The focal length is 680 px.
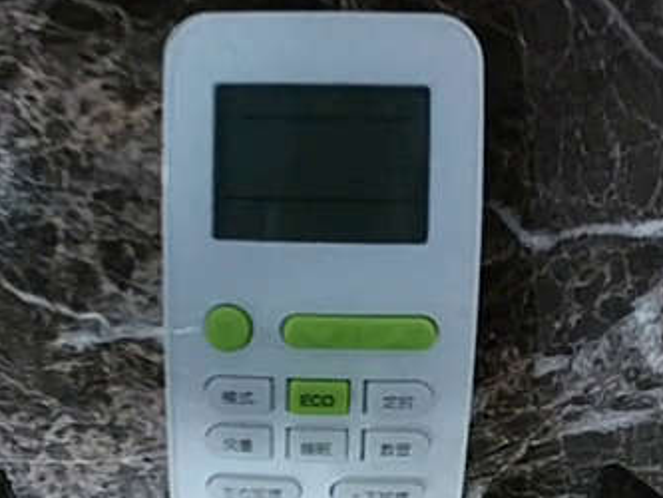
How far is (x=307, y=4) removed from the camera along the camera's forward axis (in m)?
0.126

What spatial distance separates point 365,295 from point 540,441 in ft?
0.179

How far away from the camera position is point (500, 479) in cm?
13.9

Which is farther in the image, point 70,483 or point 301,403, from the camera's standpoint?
point 70,483

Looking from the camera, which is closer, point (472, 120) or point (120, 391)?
point (472, 120)

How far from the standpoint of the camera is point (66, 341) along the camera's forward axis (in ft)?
0.448

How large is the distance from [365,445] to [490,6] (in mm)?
86

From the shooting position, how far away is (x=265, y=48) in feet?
0.366

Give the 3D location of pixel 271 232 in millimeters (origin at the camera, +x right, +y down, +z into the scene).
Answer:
(-10, -3, 117)

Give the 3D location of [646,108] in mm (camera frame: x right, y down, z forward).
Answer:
(65, -27, 127)

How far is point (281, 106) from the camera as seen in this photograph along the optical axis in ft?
0.371

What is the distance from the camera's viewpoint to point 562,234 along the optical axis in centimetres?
13.1

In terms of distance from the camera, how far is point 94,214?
0.132 meters

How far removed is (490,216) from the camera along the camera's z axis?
0.430 feet

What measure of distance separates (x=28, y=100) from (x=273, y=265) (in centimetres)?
6.3

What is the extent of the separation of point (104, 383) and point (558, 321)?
0.311 feet

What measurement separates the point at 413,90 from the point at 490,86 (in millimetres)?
23

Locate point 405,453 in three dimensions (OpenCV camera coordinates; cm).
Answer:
(1.4, 3.8, 12.2)

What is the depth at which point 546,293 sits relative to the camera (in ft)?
0.436

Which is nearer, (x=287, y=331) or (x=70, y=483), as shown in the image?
(x=287, y=331)

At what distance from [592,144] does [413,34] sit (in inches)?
1.78
